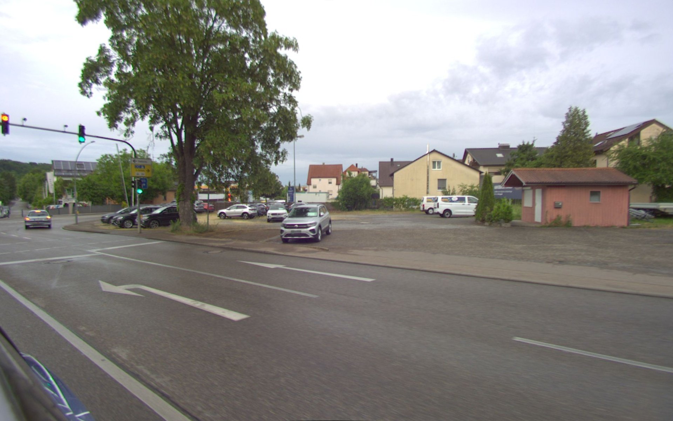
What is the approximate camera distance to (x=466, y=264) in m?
8.90

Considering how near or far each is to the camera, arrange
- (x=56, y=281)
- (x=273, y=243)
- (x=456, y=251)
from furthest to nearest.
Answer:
(x=273, y=243) → (x=456, y=251) → (x=56, y=281)

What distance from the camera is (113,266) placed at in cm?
986

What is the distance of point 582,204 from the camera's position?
1934cm

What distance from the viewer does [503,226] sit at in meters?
19.8

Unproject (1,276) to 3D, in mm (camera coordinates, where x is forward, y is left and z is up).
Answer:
(8370, 7889, -1574)

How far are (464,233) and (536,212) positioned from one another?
7125 mm

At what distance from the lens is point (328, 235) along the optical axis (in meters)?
17.9

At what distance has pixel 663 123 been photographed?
45177mm

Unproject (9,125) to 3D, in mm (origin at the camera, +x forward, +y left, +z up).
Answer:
(15842, 14594, 3706)

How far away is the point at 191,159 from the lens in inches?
792

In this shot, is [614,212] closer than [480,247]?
No

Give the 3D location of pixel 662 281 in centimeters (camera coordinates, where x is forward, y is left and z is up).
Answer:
(662, -627, -132)

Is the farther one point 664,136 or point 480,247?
point 664,136

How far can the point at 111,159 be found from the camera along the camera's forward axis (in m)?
59.7

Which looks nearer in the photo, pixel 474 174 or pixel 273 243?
pixel 273 243

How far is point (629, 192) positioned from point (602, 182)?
66.1 inches

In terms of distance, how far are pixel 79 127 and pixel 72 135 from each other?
51 cm

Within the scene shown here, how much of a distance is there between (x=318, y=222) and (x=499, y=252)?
727cm

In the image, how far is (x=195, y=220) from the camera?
2094 centimetres

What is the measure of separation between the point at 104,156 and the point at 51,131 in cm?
4785

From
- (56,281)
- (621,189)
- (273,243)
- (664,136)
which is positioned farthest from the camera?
(664,136)

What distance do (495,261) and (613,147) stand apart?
50087 millimetres
